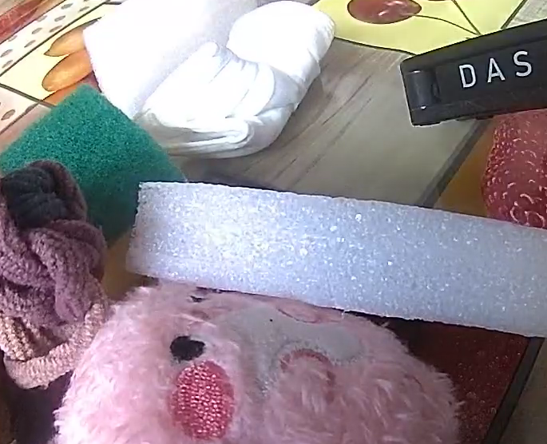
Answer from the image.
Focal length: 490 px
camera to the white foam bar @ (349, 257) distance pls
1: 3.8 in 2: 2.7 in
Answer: 1
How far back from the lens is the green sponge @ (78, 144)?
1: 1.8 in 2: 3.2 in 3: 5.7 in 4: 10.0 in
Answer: 3
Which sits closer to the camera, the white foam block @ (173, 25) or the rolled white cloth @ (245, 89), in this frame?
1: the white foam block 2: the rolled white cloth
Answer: 2
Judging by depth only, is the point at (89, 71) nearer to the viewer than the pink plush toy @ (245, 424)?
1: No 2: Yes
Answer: 1
